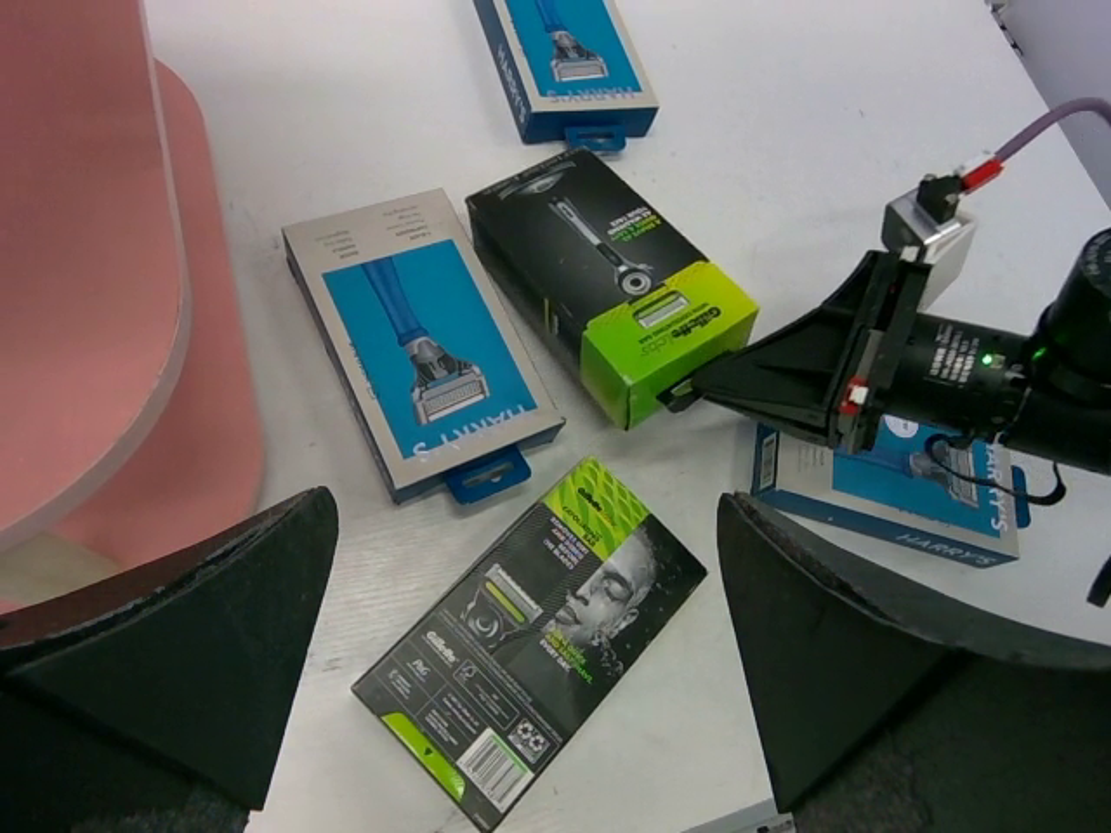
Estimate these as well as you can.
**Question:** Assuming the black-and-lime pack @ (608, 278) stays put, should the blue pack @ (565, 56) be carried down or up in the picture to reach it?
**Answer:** down

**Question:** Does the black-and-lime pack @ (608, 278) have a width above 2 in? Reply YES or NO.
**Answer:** YES

